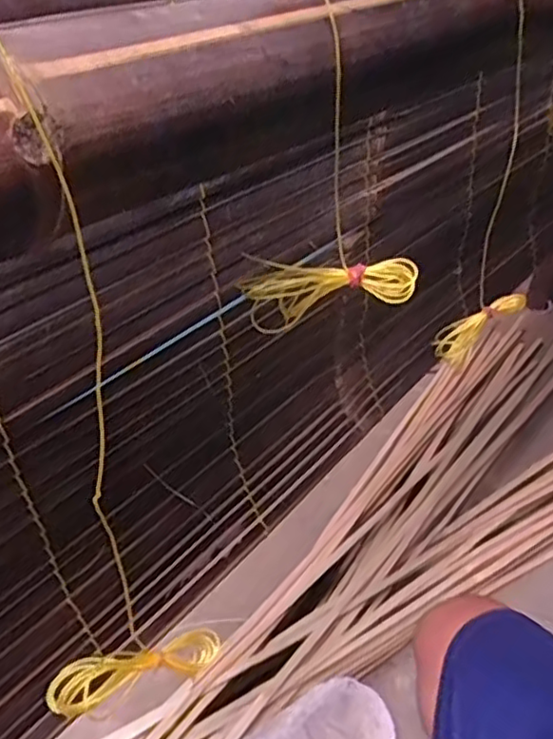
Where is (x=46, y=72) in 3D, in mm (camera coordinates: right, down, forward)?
(-71, -91, 203)

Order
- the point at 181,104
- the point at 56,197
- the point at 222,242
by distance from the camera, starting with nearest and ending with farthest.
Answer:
the point at 56,197
the point at 181,104
the point at 222,242

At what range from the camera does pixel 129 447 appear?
0.41 m

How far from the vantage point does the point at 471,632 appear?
2.268 ft

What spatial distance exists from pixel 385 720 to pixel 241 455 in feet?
1.80

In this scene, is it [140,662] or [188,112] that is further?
[140,662]

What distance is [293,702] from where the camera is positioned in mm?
865

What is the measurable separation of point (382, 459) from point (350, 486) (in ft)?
0.32

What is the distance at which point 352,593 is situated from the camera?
1033mm

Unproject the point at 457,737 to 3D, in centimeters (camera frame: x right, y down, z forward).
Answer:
(16.8, 34.1, 62.1)

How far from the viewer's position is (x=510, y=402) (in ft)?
4.70

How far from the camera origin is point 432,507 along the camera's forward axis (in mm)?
1183

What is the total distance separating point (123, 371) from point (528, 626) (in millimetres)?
527

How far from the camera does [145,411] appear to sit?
1.352ft

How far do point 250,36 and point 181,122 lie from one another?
49 millimetres

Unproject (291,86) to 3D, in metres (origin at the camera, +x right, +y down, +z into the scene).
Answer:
(0.006, -0.117, 0.271)

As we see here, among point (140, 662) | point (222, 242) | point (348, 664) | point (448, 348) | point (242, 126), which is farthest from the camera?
point (348, 664)

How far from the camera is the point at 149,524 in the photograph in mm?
449

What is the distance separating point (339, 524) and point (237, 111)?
95.2 centimetres

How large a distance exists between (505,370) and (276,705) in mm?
915

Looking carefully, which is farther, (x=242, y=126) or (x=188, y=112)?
(x=242, y=126)

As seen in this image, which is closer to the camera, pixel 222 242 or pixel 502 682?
pixel 222 242

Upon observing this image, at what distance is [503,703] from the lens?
614mm
